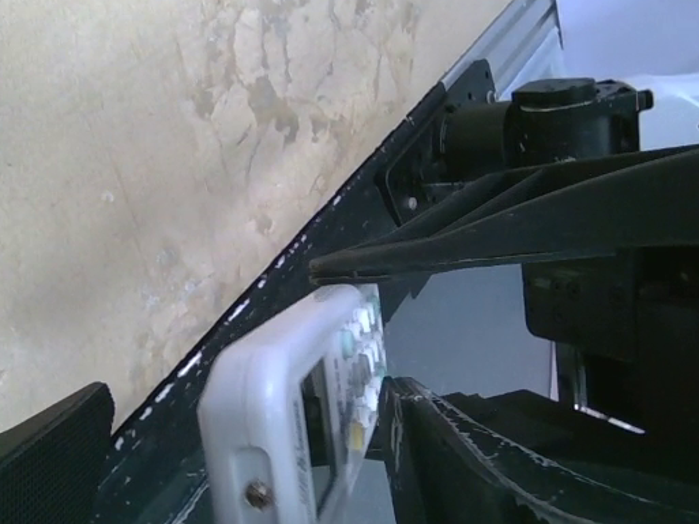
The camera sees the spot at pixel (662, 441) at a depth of 16.3 cm.
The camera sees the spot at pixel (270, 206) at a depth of 36.6 cm.
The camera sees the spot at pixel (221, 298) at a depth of 33.7 cm.
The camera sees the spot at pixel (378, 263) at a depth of 17.5 cm.
